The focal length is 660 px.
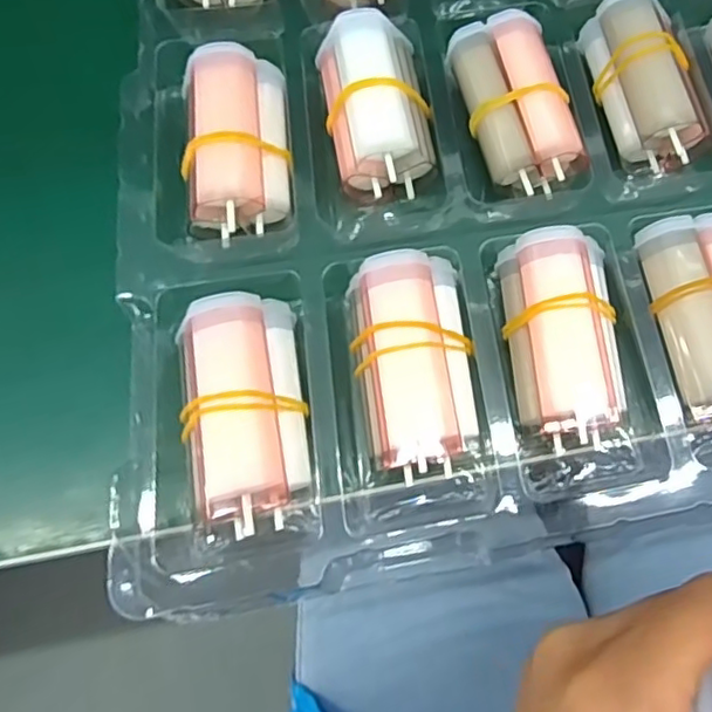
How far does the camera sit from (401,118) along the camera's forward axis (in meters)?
0.224

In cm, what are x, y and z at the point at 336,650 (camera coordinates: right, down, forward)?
(-0.3, 14.2, 37.1)

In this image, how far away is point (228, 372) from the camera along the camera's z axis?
0.211 meters

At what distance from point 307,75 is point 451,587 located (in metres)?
0.267

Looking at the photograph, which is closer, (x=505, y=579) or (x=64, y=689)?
(x=505, y=579)

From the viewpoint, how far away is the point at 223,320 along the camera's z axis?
21.4 centimetres

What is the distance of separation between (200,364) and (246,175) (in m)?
0.065

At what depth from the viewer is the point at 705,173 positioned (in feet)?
0.760

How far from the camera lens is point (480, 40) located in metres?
0.225

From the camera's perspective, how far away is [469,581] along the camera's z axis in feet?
1.218

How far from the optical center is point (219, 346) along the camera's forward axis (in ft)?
0.699

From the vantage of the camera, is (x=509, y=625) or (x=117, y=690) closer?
(x=509, y=625)

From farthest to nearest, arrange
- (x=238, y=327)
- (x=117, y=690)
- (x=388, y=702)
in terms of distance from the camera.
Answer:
(x=117, y=690) > (x=388, y=702) > (x=238, y=327)

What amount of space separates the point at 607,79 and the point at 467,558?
259 mm

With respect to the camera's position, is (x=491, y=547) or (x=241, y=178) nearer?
(x=241, y=178)

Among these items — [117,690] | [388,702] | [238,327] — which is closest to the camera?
[238,327]

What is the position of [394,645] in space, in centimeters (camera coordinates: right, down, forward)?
(2.4, 13.8, 36.1)

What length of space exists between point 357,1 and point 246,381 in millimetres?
161

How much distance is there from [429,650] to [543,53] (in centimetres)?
29.1

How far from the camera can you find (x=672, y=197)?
0.767ft

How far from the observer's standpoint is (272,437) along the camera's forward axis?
209 mm

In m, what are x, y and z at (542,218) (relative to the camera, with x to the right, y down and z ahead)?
(0.072, -0.053, 0.239)

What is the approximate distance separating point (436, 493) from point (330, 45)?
16.7 centimetres
